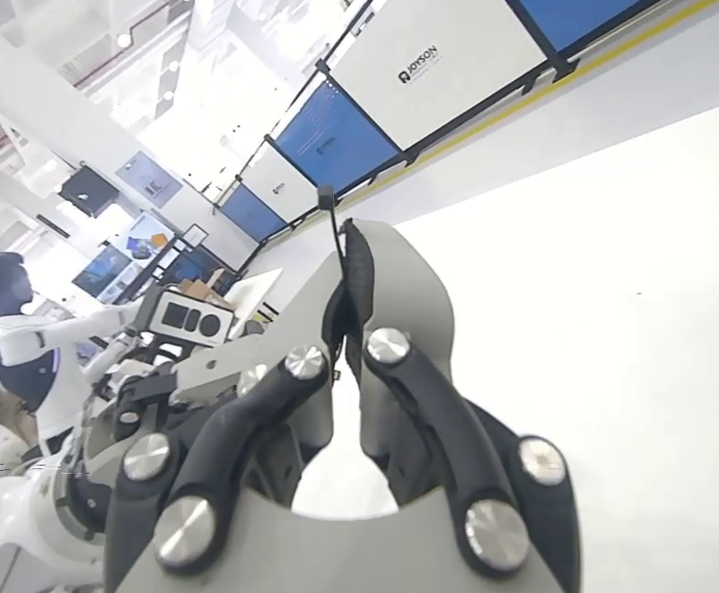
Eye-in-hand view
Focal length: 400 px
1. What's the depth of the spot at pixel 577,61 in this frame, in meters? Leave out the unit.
1.726
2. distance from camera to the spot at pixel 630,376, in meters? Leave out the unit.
0.280
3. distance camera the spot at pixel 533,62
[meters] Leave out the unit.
1.796
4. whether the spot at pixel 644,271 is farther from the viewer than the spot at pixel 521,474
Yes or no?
Yes.
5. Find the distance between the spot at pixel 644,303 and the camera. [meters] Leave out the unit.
0.300
